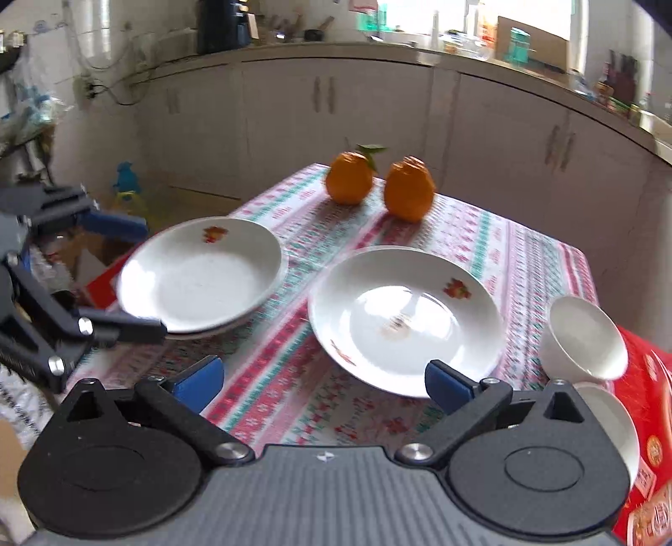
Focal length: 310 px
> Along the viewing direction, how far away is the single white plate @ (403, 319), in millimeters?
Roughly 305mm from the viewpoint.
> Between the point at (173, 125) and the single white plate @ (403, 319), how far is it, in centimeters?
161.4cm or so.
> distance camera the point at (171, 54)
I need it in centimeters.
Approximately 112.7cm.
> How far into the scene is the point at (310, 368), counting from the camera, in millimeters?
About 262mm from the camera.
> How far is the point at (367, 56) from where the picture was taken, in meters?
0.809m.
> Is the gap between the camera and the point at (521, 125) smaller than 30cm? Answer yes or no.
No
